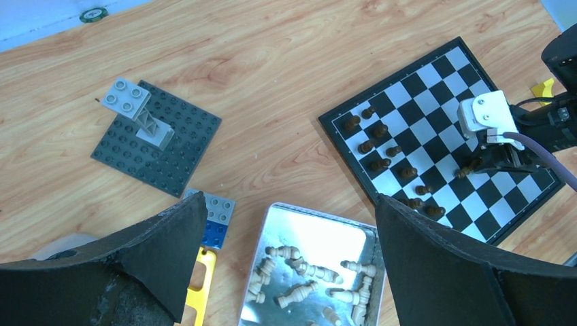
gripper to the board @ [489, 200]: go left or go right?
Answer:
Right.
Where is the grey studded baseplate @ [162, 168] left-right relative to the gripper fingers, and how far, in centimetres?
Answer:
17.8 cm to the left.
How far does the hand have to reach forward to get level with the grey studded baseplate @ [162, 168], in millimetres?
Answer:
168 mm.
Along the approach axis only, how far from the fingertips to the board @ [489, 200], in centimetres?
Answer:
17.1 cm.
